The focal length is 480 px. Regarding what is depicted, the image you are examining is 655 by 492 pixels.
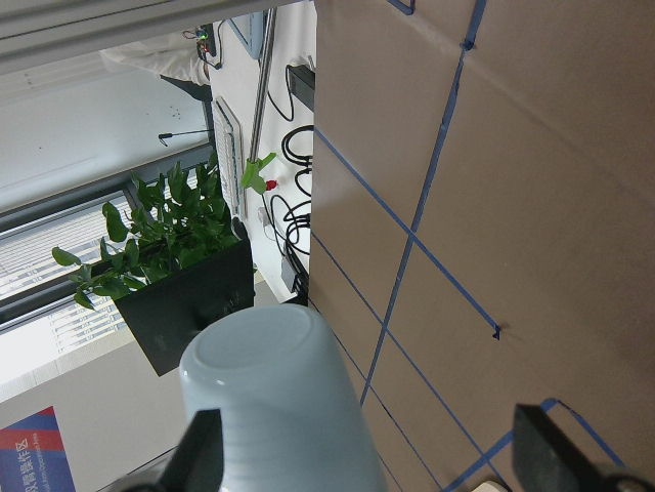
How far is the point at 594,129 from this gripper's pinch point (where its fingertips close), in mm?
286

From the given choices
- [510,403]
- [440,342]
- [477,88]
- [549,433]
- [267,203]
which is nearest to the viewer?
[549,433]

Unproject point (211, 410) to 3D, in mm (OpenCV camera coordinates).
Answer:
(-35, 49, 141)

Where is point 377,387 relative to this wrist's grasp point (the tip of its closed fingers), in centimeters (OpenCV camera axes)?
(8.2, 22.2, 77.9)

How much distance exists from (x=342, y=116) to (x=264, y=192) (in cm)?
59.0

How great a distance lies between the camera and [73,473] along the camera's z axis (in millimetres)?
2261

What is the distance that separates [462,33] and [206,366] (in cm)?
36.0

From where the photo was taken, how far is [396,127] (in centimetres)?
53.7

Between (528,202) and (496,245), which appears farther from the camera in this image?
(496,245)

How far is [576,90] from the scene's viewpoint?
1.102 ft

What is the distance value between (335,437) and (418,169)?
1.342 ft

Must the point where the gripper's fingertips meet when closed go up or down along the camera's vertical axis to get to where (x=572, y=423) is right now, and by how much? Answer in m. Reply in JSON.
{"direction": "down", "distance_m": 0.123}

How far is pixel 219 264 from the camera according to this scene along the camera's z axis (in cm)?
109.6

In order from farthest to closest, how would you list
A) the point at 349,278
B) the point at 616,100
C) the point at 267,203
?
the point at 267,203
the point at 349,278
the point at 616,100

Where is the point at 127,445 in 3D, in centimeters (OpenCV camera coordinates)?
(-100.0, 98.5, 235.0)

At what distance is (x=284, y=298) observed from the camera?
63.21 inches

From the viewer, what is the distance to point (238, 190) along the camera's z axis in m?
1.487

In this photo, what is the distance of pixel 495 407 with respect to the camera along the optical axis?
596mm

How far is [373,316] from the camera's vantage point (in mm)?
815

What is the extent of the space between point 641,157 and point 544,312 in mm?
183

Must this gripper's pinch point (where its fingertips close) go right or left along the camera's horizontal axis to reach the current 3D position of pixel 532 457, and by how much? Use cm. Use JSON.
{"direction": "right", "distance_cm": 4.4}

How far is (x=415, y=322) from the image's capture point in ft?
2.261

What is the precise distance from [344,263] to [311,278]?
20.2cm

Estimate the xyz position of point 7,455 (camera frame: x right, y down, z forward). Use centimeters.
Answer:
(-157.0, 102.1, 230.0)

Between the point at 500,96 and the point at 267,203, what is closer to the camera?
the point at 500,96

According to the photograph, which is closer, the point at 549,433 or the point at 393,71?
the point at 549,433

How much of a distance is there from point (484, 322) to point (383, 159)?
227 millimetres
